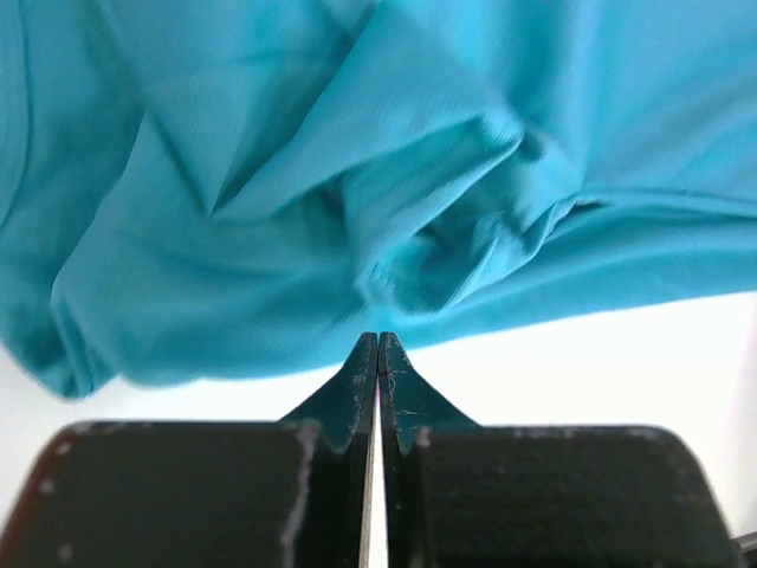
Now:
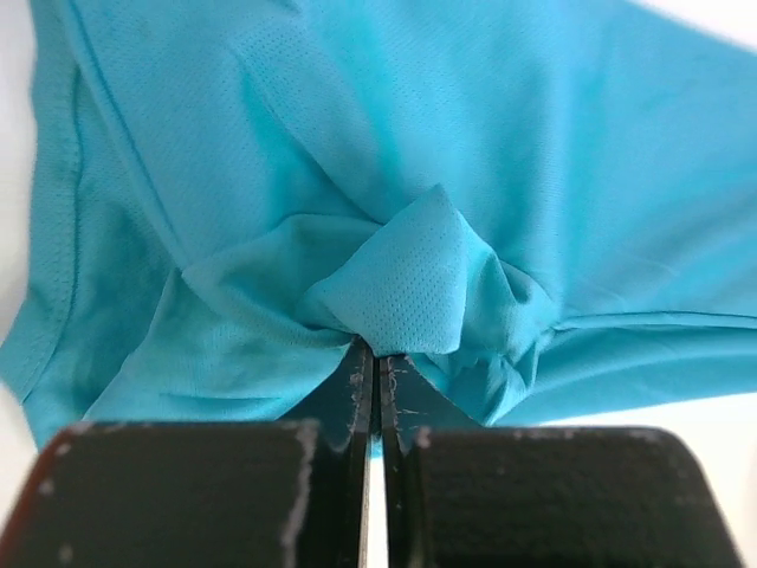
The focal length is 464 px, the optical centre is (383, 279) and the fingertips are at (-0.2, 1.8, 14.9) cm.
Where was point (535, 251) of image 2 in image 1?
[557, 105]
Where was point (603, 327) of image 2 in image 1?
[624, 202]
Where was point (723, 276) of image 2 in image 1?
[743, 157]
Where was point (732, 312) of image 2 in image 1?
[750, 199]
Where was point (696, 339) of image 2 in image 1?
[713, 226]
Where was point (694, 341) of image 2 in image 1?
[712, 229]
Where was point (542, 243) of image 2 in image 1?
[565, 96]
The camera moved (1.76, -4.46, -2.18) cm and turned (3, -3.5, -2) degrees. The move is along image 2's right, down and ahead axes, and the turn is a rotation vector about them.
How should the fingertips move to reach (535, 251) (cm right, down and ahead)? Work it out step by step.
In image 1: (557, 105)
Lens distortion: small
With the camera's turn undone = (557, 105) rotated by (-3, 3.5, 2) degrees = (592, 135)
Disparity in y = 135 - 251 = -116 px
Pixels from centre = 135 - 279 = -144 px
Depth = (focal length · move down - pixels from centre · move ahead) / disparity = (464 · (-4.46) - (-144) · (-2.18)) / (-116) = (-2069.44 - 313.92) / (-116) = -2383.36 / (-116) = 20.5 cm
Right of the camera = (x - centre x) · depth / focal length = (535 - 383) · 20.5 / 464 = 6.7 cm
Down from the camera = (y - centre y) · depth / focal length = (251 - 279) · 20.5 / 464 = -1.2 cm
Offset = (right, down, depth) - fingertips = (6.7, -1.2, 20.5) - (-0.2, 1.8, 14.9) = (6.9, -3.0, 5.6) cm
Between the fingers? no
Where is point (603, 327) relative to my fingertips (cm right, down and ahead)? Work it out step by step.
In image 1: (624, 202)
Lens distortion: small
With the camera's turn undone = (624, 202) rotated by (-3, 3.5, 2) degrees = (662, 234)
Disparity in y = 234 - 327 = -93 px
Pixels from centre = 234 - 279 = -45 px
Depth = (focal length · move down - pixels from centre · move ahead) / disparity = (464 · (-4.46) - (-45) · (-2.18)) / (-93) = (-2069.44 - 98.1) / (-93) = -2167.54 / (-93) = 23.3 cm
Right of the camera ≈ 11.2 cm
Down from the camera ≈ 2.5 cm
Offset = (right, down, depth) - fingertips = (11.2, 2.5, 23.3) - (-0.2, 1.8, 14.9) = (11.4, 0.7, 8.4) cm
Between the fingers? no
